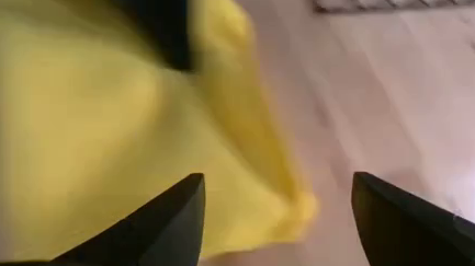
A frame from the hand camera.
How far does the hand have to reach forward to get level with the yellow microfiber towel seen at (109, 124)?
around 4.9 centimeters

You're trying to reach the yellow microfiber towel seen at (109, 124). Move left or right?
left

